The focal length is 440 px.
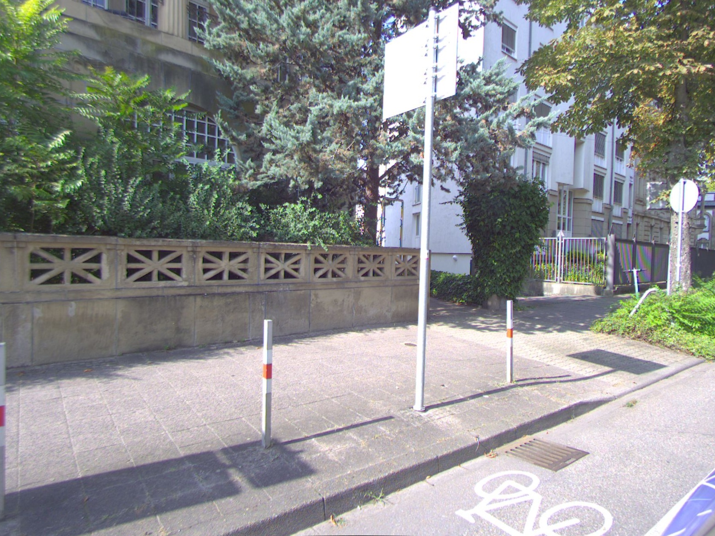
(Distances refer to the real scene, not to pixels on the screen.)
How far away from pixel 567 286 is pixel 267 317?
1422 centimetres

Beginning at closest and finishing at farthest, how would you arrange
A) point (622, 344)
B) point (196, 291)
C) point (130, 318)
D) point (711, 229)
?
point (130, 318), point (196, 291), point (622, 344), point (711, 229)

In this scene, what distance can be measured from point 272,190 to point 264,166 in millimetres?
1571

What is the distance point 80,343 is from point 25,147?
2165mm

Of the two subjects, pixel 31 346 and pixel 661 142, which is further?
pixel 661 142

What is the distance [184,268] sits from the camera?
5820 mm

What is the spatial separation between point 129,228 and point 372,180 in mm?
4906

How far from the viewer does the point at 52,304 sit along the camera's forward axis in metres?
4.85

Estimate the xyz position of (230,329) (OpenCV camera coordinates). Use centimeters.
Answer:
(-178, 82, 623)

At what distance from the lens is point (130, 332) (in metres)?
5.37

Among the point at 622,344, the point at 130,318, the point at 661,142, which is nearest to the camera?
the point at 130,318

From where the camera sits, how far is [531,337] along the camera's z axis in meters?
7.66

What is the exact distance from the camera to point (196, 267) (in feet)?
19.4

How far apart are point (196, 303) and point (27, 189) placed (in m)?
2.23

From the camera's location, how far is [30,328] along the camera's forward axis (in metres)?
4.74

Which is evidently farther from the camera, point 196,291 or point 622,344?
point 622,344

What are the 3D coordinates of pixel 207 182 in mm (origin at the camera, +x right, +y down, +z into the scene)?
(-2290, -1264, 6775)

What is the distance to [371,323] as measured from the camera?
26.1 ft

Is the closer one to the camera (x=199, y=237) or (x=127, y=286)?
(x=127, y=286)

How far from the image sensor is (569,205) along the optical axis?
2787 centimetres

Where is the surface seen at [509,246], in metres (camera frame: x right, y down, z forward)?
(3.52, -0.47, 10.27)

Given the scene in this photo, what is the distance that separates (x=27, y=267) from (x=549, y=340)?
7454 mm

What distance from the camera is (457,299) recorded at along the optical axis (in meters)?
12.0
